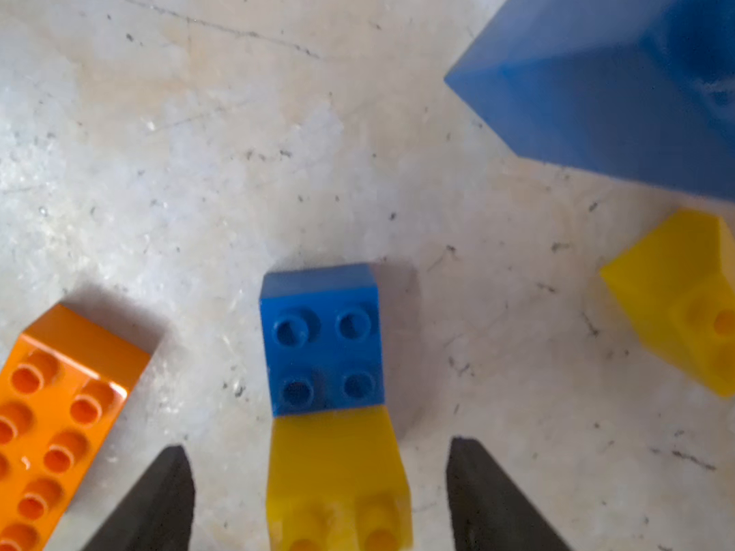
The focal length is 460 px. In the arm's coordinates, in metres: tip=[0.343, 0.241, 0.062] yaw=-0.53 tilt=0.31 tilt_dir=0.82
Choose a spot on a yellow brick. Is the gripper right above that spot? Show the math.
Yellow brick: pixel (332, 485)
Going straight down, the gripper lands at: (311, 413)
Error right in the picture ≈ 0.003 m
Error up in the picture ≈ -0.005 m
Picture right, in the arm's axes = (cos(yaw), sin(yaw)) = (cos(-0.53), sin(-0.53)) = (0.863, -0.506)
Picture up, in the arm's axes = (-sin(yaw), cos(yaw)) = (0.506, 0.863)
Move = error right * picture right + error up * picture up = 0.003 * (0.863, -0.506) + (-0.005) * (0.506, 0.863) = (0.000, -0.006) m
Goal = tip + move = (0.343, 0.241) + (0.000, -0.006) = (0.343, 0.235) m
Distance to move = sqrt(0.000^2 + (-0.006)^2) = 0.006 m
Lined up (within 0.02 m)? 0.006 < 0.02, so yes
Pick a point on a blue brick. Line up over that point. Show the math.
Blue brick: pixel (321, 347)
Going straight down, the gripper lands at: (311, 413)
Error right in the picture ≈ 0.003 m
Error up in the picture ≈ 0.015 m
Picture right, in the arm's axes = (cos(yaw), sin(yaw)) = (cos(-0.53), sin(-0.53)) = (0.863, -0.506)
Picture up, in the arm's axes = (-sin(yaw), cos(yaw)) = (0.506, 0.863)
Move = error right * picture right + error up * picture up = 0.003 * (0.863, -0.506) + 0.015 * (0.506, 0.863) = (0.010, 0.011) m
Goal = tip + move = (0.343, 0.241) + (0.010, 0.011) = (0.353, 0.252) m
Distance to move = sqrt(0.010^2 + 0.011^2) = 0.015 m
Lined up before moving (within 0.02 m)? 0.015 < 0.02, so yes
